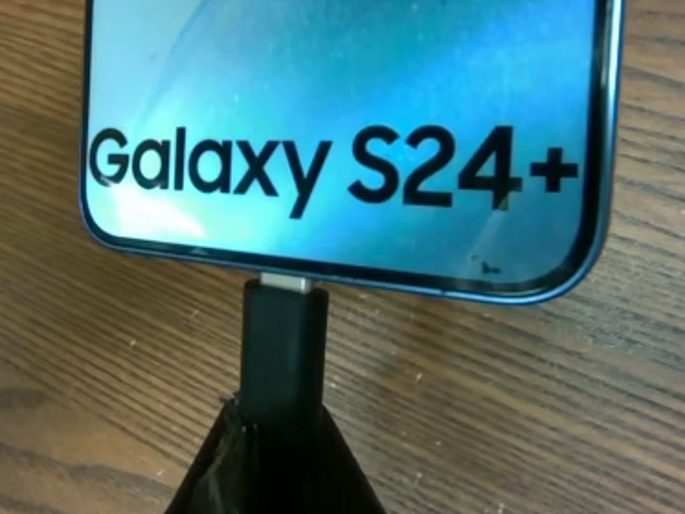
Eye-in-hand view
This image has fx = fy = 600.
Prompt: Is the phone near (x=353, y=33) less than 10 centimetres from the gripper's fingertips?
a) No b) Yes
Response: b

